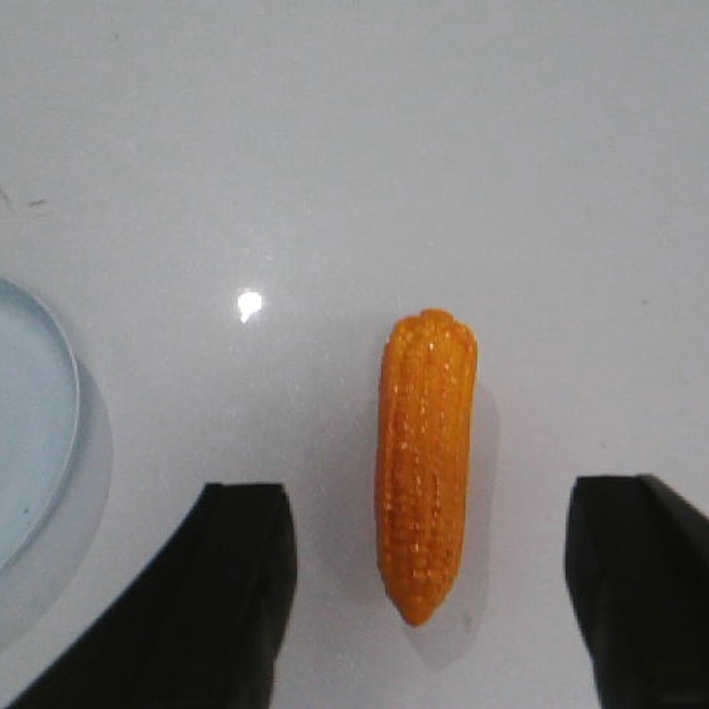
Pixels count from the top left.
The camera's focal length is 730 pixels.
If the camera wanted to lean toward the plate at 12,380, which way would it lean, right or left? left
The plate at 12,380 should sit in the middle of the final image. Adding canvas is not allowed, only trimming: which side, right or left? right
